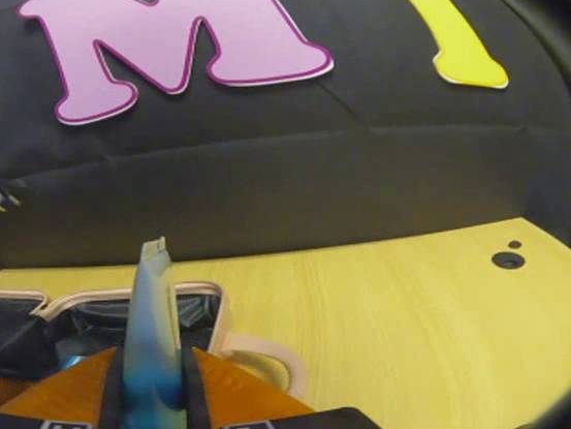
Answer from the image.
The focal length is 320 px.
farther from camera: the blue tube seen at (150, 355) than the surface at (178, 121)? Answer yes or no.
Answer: no
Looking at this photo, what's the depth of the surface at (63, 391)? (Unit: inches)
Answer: about 2.7 inches
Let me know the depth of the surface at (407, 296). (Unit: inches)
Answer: about 13.6 inches
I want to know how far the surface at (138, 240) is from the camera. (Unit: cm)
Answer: about 45.2 centimetres
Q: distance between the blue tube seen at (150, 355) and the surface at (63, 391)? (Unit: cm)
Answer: about 4.0 centimetres
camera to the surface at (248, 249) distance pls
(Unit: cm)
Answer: about 48.2 centimetres
